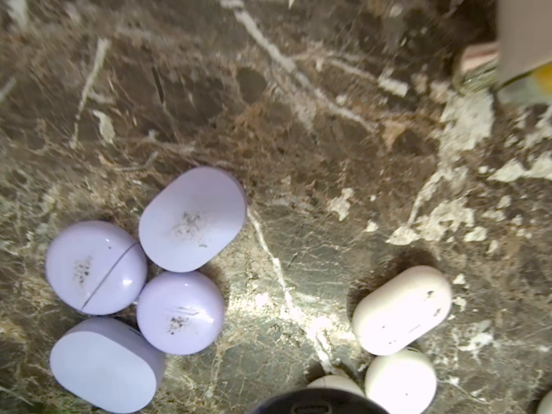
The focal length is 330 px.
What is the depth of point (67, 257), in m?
0.171
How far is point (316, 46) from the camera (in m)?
0.178
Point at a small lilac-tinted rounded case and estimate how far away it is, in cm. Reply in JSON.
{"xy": [181, 308], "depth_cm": 18.4}
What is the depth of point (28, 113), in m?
0.170
